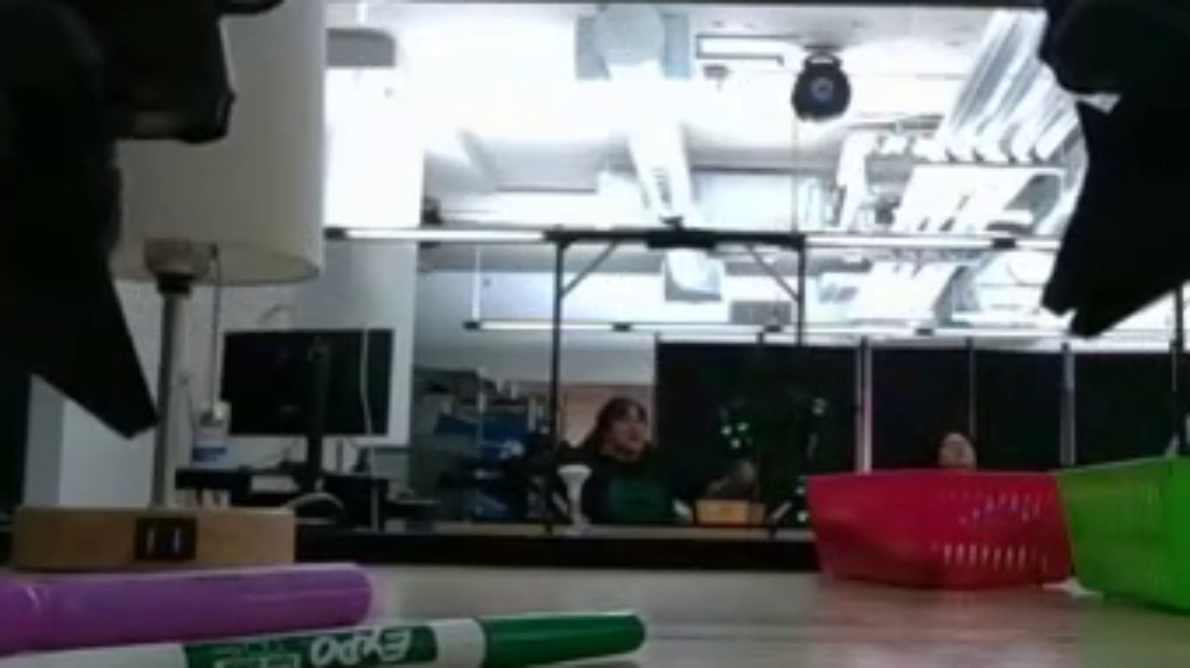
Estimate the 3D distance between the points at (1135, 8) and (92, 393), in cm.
35.2
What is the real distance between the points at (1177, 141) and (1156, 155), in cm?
0.8
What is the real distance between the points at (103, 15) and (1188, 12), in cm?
37.7
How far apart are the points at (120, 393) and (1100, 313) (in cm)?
36.5
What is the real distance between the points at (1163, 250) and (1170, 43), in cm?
12.3
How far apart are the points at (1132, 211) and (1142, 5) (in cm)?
7.9
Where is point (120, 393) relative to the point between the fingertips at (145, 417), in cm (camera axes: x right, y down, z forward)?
-0.4, -0.8, -0.8
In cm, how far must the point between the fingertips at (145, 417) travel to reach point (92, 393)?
1.7
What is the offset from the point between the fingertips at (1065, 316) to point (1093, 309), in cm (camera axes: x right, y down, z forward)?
1.5, -0.4, 1.2
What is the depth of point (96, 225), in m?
0.341
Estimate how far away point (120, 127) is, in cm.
38.9
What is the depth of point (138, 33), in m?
0.356
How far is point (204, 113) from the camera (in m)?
0.393
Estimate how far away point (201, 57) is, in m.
0.363
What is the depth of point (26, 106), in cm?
33.7
